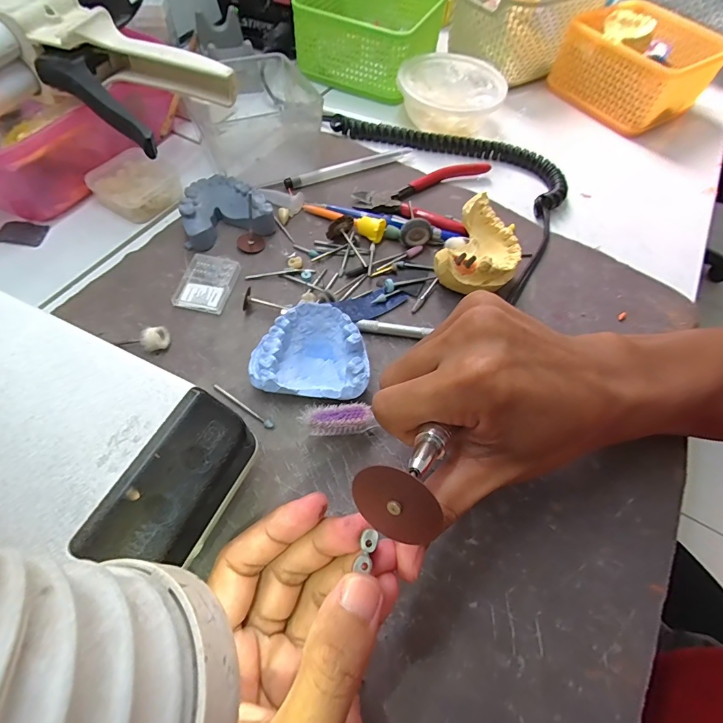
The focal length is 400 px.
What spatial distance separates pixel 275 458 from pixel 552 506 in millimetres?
159

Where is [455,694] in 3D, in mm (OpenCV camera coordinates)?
(43, 151, 183)

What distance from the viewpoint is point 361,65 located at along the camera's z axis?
0.415 metres

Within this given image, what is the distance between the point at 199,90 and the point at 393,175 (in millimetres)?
170

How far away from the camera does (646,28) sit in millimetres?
412

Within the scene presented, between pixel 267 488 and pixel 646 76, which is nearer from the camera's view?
pixel 267 488

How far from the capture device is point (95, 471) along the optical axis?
155 millimetres

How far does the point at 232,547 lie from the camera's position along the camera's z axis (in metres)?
0.159

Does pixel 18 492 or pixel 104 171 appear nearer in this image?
pixel 18 492

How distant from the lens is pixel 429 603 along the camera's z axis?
0.200 metres

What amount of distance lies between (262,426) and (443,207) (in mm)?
246

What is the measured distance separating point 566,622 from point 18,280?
0.398 meters

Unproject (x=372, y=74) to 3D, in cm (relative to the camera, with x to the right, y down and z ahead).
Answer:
(1.2, -29.7, 41.6)

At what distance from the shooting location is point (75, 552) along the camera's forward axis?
142 millimetres

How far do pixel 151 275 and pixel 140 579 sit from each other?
250mm

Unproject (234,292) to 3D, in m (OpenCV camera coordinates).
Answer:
(-0.091, -0.049, 0.288)

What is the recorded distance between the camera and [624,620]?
20.1cm

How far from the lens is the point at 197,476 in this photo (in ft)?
0.557

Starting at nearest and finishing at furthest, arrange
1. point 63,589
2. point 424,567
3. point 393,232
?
point 63,589, point 424,567, point 393,232

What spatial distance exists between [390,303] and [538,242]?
14.4cm

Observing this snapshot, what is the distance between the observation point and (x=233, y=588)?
154 mm

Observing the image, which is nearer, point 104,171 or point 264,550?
point 264,550

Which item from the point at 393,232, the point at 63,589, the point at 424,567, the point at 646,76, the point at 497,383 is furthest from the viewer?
the point at 646,76
